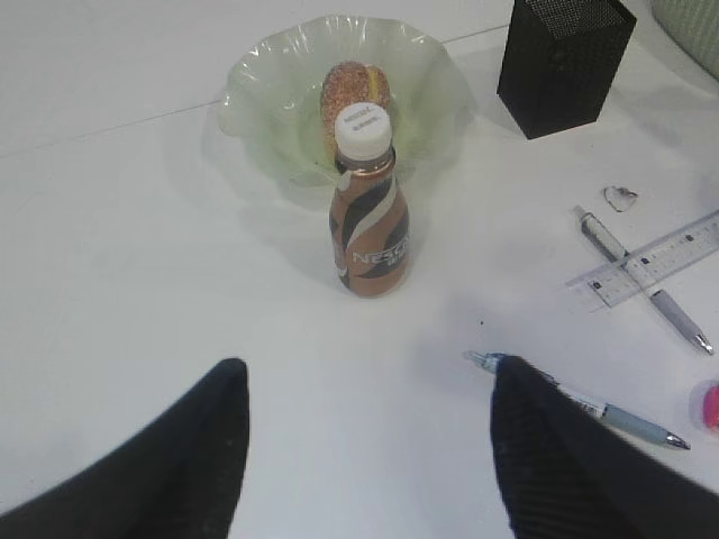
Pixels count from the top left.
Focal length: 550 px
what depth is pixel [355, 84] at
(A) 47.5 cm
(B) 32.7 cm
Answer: A
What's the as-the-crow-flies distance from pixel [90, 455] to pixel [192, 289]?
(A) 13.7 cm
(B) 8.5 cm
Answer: A
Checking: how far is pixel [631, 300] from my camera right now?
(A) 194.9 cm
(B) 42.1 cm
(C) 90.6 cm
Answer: B
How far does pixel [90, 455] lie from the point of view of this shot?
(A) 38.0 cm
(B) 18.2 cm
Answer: A
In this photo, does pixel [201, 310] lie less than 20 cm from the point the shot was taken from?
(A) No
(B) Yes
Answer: A
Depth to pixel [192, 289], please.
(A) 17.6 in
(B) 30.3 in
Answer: A
